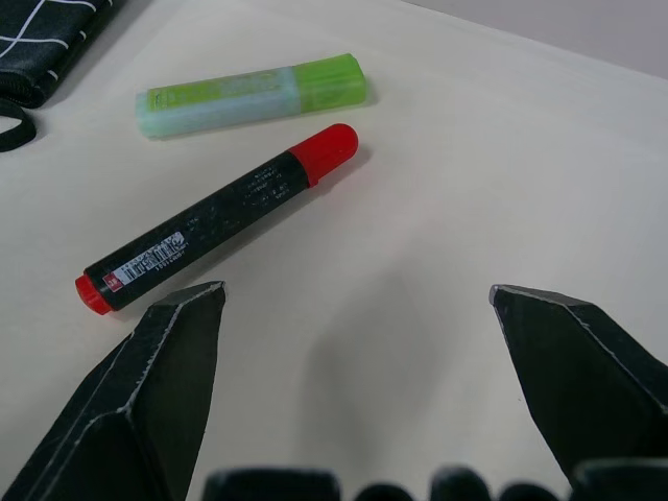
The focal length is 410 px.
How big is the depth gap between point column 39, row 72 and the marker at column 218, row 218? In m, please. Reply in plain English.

Looks like 0.04 m.

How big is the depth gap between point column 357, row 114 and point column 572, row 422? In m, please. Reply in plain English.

Looks like 0.14 m.

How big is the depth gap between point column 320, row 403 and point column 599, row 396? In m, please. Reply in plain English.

Looks like 0.07 m.

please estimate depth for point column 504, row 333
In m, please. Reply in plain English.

0.10 m or so.

